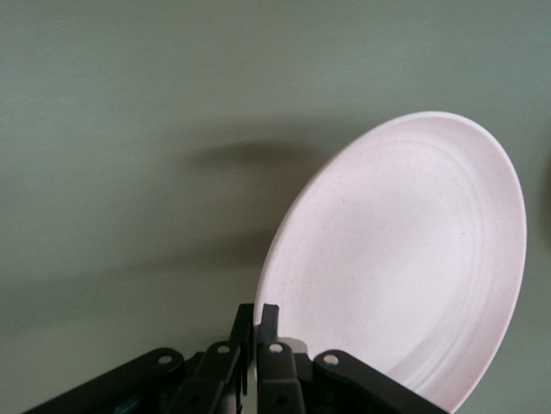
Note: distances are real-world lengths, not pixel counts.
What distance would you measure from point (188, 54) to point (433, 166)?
6.67 inches

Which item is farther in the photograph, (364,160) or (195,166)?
(195,166)

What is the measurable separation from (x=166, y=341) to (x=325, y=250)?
0.174 metres

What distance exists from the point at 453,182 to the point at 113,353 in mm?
268

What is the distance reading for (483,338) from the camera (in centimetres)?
20.7

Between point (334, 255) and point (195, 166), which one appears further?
point (195, 166)

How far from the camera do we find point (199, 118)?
0.233 m

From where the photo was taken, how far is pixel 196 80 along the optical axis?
0.227m

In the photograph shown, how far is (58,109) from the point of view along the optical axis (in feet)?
0.685

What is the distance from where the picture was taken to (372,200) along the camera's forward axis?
17.0 centimetres

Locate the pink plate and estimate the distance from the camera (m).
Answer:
(405,258), 0.189 m

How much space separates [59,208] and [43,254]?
0.035m

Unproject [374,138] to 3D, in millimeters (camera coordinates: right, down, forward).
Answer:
(43, -33, 151)

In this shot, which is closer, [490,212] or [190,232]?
[490,212]

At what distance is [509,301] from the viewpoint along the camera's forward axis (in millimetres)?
205

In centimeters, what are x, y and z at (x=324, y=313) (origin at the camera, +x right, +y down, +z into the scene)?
(2.4, 5.4, 17.7)

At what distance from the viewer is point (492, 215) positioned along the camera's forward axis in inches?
7.59

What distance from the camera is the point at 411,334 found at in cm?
20.5
